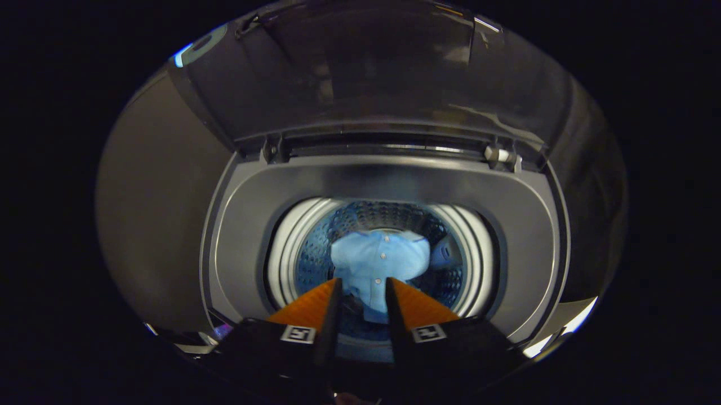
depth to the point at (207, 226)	149 mm
